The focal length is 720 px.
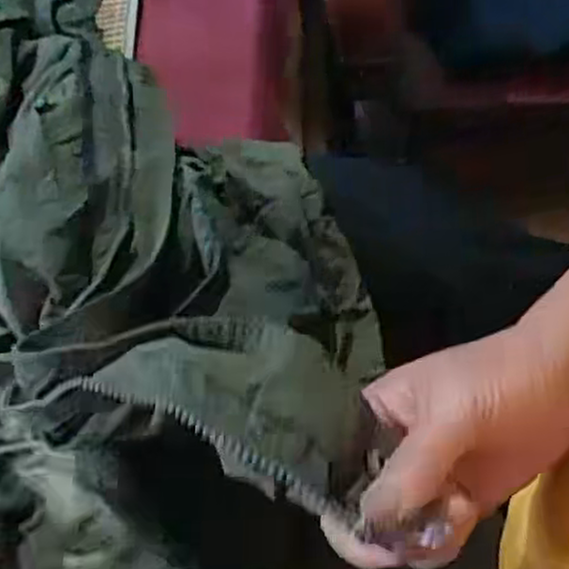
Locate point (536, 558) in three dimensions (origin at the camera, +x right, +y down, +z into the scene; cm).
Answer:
(12.6, 13.5, 34.5)

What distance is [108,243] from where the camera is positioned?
16.48 inches

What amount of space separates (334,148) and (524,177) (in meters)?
0.19

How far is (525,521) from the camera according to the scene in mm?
358

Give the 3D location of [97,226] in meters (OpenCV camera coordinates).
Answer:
(-0.101, -0.033, 0.421)

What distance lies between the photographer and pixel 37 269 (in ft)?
1.32

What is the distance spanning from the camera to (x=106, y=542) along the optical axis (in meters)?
0.36

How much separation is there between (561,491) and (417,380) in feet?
0.30

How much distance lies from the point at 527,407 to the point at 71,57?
15.66 inches

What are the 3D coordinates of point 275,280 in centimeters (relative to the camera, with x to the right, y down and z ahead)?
(-0.3, -0.3, 40.8)

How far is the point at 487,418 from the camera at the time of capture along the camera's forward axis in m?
0.29

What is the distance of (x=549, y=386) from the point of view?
302 mm

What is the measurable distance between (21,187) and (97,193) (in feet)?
0.13

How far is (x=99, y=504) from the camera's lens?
1.234ft

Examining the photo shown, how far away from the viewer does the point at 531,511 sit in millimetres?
351

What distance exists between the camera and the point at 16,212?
41.3 centimetres
